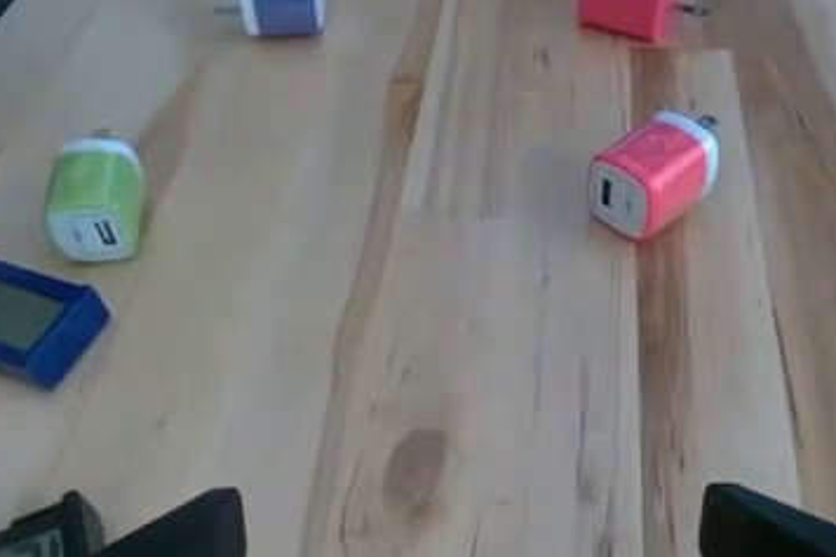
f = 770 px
If the gripper were lined up over the blue display but meant to reach the pink charger located at (651,172), which way should it shift in the image, right or left?
=> right
If you tore the picture into two strips with a vertical tear separating the pink charger located at (651,172) from the blue display, which strip would the pink charger located at (651,172) be on, the left or right strip?
=> right
Suppose the image is mirrored so that its top and bottom trade places. Is the green charger located at (92,200) then on the left or right side?
=> left
